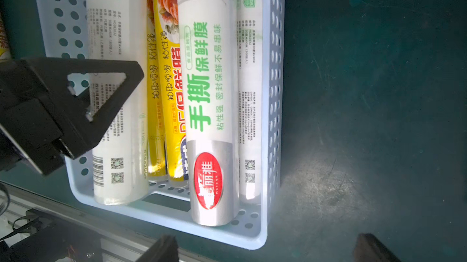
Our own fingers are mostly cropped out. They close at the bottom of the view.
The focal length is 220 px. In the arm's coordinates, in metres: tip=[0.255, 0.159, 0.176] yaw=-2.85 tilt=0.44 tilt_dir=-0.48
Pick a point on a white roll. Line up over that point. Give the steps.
White roll: pixel (129, 131)
Going straight down, the gripper lands at: (314, 149)
Error right in the picture ≈ -0.171 m
Error up in the picture ≈ 0.024 m
Picture right, in the arm's axes = (cos(yaw), sin(yaw)) = (cos(-2.85), sin(-2.85)) = (-0.958, -0.287)
Picture up, in the arm's axes = (-sin(yaw), cos(yaw)) = (0.287, -0.958)
Move = error right × picture right + error up × picture up = -0.171 × (-0.958, -0.287) + 0.024 × (0.287, -0.958) = (0.171, 0.026) m
Target = tip + move = (0.255, 0.159) + (0.171, 0.026) = (0.426, 0.185) m
Length of the move = √(0.171² + 0.026²) = 0.173 m
Lined up already (within 0.02 m)? 0.173 ≥ 0.02, so no
